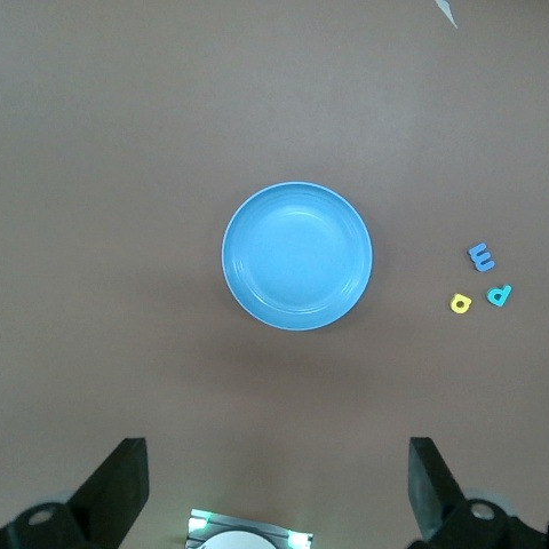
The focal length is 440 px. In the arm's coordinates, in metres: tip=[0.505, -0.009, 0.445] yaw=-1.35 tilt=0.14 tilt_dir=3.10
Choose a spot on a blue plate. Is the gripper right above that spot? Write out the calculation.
Blue plate: at (297, 251)
Spot straight below the gripper: (312, 251)
Error right in the image ≈ -0.019 m
Error up in the image ≈ 0.001 m
Image right, in the arm's axes = (cos(yaw), sin(yaw)) = (cos(-1.35), sin(-1.35)) = (0.219, -0.976)
Image up, in the arm's axes = (-sin(yaw), cos(yaw)) = (0.976, 0.219)
Move = error right * image right + error up * image up = -0.019 * (0.219, -0.976) + 0.001 * (0.976, 0.219) = (-0.003, 0.019) m
New position = tip + move = (0.505, -0.009) + (-0.003, 0.019) = (0.502, 0.010) m
Distance to move = sqrt((-0.003)^2 + 0.019^2) = 0.019 m
Lined up (within 0.02 m)? 0.019 < 0.02, so yes
